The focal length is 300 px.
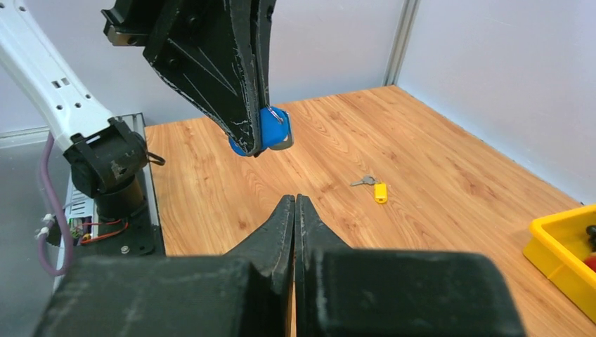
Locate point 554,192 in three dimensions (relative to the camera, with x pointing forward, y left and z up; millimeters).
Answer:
(576, -502, -50)

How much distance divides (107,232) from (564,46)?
83.7 centimetres

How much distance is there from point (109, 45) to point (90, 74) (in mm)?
74

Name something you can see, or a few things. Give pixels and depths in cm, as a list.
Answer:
- yellow key (379, 191): 53.9 cm

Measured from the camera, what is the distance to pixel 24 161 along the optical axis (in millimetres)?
553

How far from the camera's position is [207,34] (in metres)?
0.17

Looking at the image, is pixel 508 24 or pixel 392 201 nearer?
pixel 392 201

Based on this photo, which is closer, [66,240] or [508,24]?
[66,240]

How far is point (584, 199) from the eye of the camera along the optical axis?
569 mm

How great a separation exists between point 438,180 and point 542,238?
19.8 centimetres

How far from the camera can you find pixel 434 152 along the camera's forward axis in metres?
0.66

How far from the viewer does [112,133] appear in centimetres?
38.4

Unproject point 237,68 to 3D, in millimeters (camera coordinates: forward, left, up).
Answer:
(166, 31, 54)

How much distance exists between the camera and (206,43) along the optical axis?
17.1cm

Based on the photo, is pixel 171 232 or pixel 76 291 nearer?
pixel 76 291

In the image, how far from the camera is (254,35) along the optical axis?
166 millimetres

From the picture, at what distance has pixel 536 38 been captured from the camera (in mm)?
583

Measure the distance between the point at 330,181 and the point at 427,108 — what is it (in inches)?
17.01
